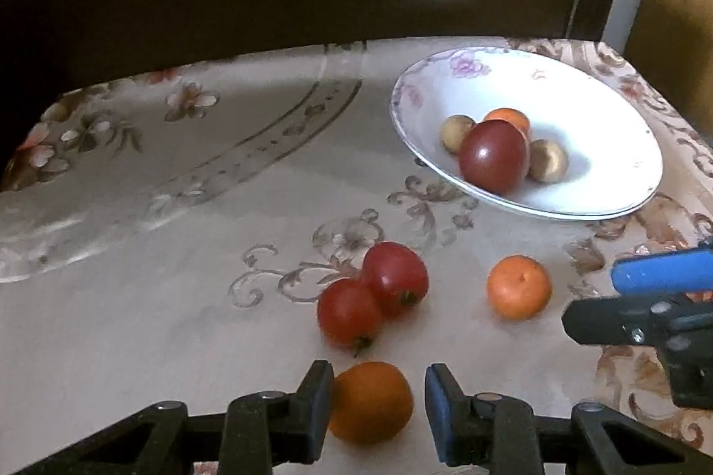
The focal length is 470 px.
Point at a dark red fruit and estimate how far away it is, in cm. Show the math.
Position in the image: (395, 274)
Opposite edges: (375, 245), (415, 305)
Apparent size = sqrt((415 - 375)**2 + (305 - 245)**2) = 72 px
Real size ~ 3.1 cm
Depth = focal length * real size / apparent size = 470 * 3.1 / 72 = 20.2 cm
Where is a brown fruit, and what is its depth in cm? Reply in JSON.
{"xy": [374, 405], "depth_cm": 13.2}
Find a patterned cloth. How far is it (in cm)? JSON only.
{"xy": [164, 234], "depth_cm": 22.6}
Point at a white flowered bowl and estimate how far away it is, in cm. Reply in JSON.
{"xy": [615, 160], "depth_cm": 27.1}
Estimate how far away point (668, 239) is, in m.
0.246
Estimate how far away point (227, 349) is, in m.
0.190
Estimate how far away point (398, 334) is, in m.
0.203
